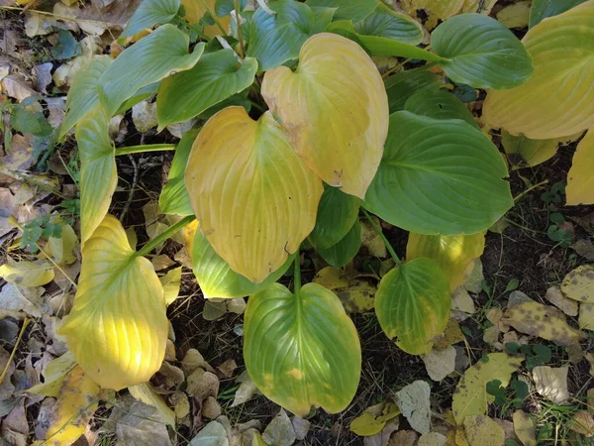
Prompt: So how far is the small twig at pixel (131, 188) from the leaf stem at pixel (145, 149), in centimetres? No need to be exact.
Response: about 10 centimetres

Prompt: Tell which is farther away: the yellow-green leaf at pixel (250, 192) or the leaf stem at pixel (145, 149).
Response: the leaf stem

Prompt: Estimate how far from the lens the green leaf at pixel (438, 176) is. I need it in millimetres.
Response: about 708 millimetres

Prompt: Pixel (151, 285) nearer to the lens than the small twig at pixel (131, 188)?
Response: yes

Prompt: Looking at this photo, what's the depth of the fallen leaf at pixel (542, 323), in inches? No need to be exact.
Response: about 33 inches

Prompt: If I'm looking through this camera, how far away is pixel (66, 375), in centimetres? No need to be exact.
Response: about 83 centimetres

